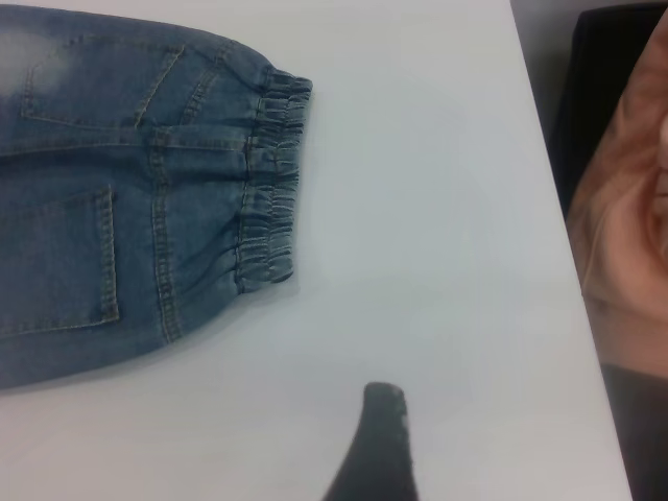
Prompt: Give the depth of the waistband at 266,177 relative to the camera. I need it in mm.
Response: 505 millimetres.

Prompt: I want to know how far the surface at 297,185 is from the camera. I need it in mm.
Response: 510 millimetres.

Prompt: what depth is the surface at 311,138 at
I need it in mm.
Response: 540 millimetres.

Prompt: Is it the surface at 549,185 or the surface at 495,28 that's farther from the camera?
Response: The surface at 495,28.

